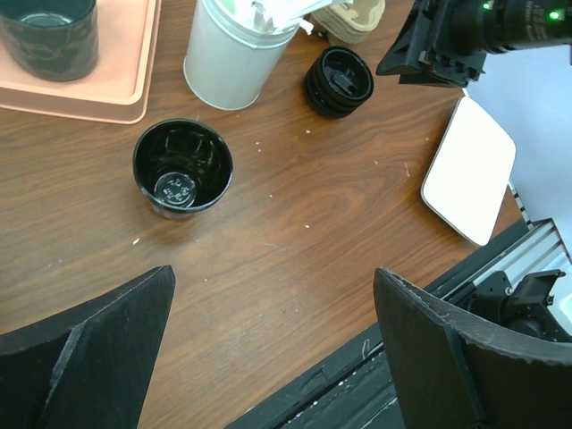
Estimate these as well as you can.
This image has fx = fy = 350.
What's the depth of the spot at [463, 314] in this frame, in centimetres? 9.6
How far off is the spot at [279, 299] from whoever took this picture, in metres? 0.437
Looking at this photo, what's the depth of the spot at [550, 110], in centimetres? 62.1
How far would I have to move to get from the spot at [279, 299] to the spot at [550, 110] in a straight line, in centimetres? 59.7
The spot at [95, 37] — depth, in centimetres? 35.3
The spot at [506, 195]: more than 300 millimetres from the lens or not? yes
